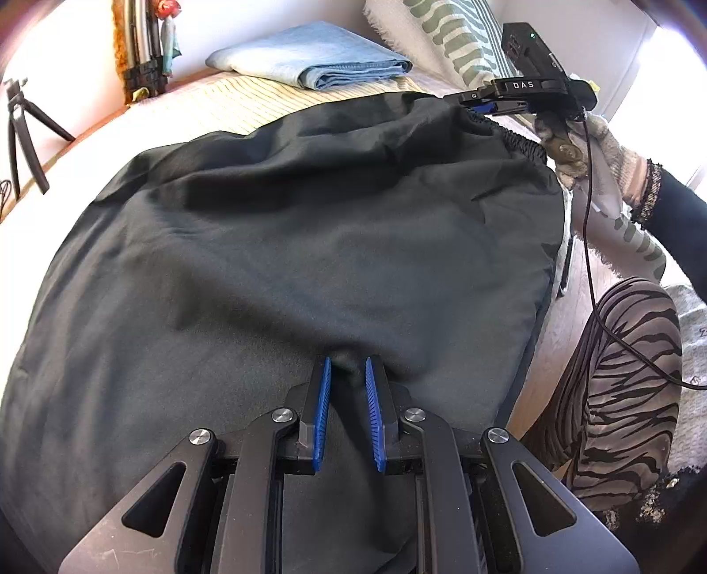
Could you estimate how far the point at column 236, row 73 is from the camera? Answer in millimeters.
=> Close to 287 millimeters.
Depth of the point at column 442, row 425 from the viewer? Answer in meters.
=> About 0.069 meters from the camera.
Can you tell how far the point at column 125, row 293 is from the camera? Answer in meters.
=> The camera is 0.115 meters from the point at column 125, row 293.
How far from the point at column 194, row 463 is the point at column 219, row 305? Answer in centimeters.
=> Around 7.5 centimeters.
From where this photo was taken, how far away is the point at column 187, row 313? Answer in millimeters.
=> Close to 114 millimeters.
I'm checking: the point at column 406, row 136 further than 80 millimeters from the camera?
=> Yes
